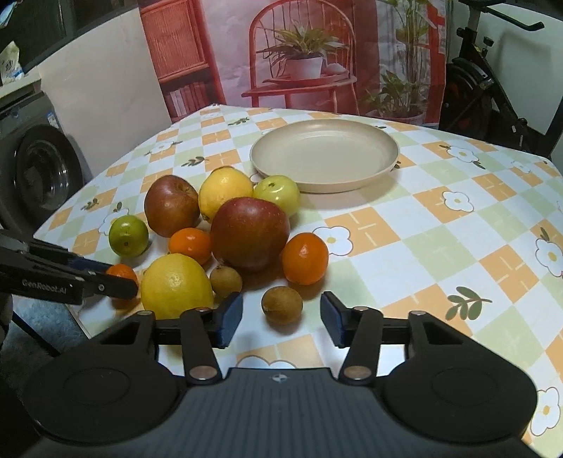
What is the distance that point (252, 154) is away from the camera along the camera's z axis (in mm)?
333

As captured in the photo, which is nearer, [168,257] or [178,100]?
[168,257]

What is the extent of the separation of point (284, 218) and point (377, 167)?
17.6 cm

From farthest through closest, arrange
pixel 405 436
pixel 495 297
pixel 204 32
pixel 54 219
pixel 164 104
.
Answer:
pixel 164 104, pixel 204 32, pixel 54 219, pixel 495 297, pixel 405 436

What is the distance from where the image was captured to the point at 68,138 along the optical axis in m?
0.977

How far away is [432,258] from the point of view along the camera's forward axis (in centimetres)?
20.6

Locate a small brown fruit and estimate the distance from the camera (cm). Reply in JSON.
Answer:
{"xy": [281, 304], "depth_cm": 17.3}

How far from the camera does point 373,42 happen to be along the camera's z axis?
0.797 m

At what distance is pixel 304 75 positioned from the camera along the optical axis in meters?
0.858

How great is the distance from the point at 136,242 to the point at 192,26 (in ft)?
2.665

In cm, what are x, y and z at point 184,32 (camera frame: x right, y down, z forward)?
(-31.7, -66.6, 64.6)

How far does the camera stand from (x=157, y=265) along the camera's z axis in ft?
0.580

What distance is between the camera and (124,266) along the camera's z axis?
213 millimetres

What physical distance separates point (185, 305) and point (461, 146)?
1.495 ft

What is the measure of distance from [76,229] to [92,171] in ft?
3.703

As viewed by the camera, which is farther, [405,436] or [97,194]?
[97,194]

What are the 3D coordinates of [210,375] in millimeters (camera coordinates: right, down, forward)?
(-17, 35, 56)

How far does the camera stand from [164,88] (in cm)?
76.1

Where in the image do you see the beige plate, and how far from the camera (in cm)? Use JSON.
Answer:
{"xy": [325, 155], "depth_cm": 34.9}
